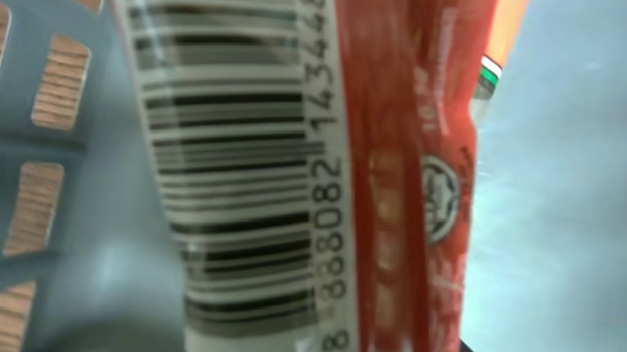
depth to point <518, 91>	116 millimetres
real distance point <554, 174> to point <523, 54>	45 millimetres
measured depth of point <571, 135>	115 millimetres
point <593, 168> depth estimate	115 millimetres
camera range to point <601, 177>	114 millimetres
